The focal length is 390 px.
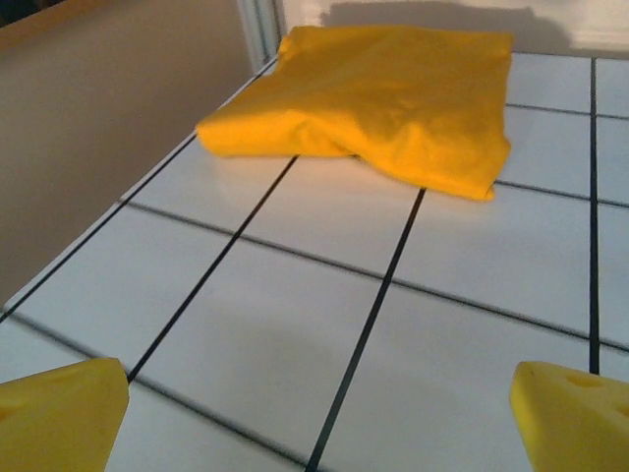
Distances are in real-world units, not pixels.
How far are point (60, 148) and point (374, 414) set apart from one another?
0.936ft

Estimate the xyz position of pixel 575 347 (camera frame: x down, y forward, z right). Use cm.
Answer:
(5.0, 17.7, 12.1)

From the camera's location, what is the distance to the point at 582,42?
0.357 meters

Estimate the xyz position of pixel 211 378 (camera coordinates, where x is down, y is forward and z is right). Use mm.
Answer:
(67, 187, -49)

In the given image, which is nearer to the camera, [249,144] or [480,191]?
[480,191]

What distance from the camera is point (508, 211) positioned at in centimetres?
23.8

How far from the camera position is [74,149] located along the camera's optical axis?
0.973ft

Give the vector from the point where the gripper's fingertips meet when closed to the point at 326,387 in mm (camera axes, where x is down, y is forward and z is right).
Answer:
(34, 84, 5)

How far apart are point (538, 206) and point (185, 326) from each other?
0.721ft

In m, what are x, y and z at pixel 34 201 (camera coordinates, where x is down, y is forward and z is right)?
(-0.027, 0.276, -0.199)

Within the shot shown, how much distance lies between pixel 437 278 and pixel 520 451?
8.7 centimetres

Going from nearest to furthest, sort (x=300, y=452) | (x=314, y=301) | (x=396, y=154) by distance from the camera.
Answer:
(x=300, y=452) < (x=314, y=301) < (x=396, y=154)

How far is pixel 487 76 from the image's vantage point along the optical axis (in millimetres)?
281

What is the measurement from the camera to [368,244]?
0.233 meters

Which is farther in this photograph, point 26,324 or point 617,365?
point 26,324

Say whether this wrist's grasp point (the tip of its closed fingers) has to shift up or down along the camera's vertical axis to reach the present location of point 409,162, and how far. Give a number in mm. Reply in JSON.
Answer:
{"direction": "up", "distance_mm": 81}

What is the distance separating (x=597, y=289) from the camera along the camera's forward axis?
0.642 ft

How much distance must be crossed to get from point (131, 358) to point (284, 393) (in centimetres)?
8.4

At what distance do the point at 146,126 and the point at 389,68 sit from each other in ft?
0.715

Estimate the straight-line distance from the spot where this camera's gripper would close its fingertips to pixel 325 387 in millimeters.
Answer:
91

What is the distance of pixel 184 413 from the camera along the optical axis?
6.97 inches

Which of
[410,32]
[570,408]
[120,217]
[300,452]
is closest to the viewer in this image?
[570,408]

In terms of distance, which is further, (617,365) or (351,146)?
(351,146)

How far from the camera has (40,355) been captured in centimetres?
20.7

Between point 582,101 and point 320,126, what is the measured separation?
221 millimetres

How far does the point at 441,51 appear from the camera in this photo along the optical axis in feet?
1.014

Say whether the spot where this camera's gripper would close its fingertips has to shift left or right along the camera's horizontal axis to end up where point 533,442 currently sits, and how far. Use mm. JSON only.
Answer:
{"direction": "right", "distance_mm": 48}
